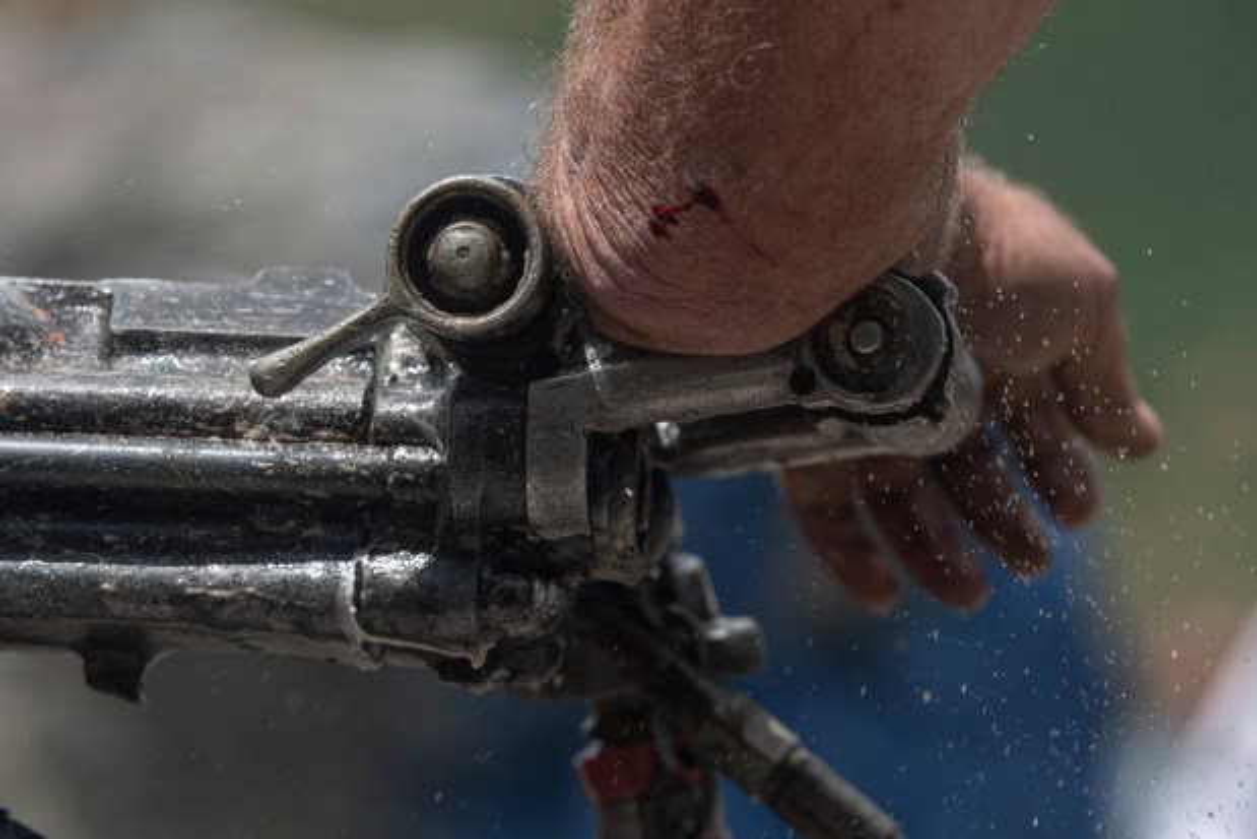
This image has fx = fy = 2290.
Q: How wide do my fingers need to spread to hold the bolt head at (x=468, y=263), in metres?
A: 0.024 metres.
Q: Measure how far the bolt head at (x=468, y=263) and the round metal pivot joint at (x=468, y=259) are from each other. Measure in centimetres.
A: 0.1 centimetres.
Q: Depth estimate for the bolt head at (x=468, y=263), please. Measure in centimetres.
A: 62.6 centimetres.
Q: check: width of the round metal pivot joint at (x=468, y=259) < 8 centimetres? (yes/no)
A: Yes.
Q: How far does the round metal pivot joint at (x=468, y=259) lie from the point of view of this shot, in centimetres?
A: 62.6 centimetres.
